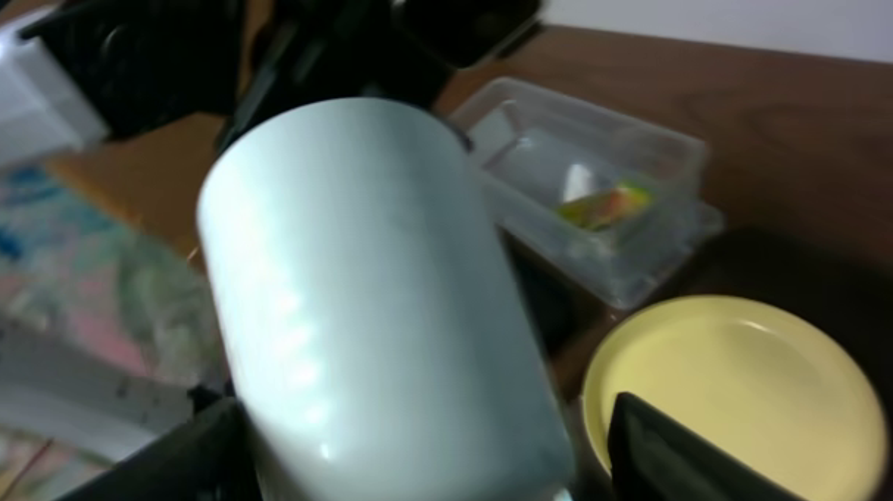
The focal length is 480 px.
distance left right from fingers to the plate at (731, 365) in centimetres? A rough figure will do. Format: JSON Use signs: + is right.
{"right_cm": 25}
What's the along-axis gap between the gripper tips and the plate at (731, 365) in centimetres? A rough figure will do. Format: JSON
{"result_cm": 24}
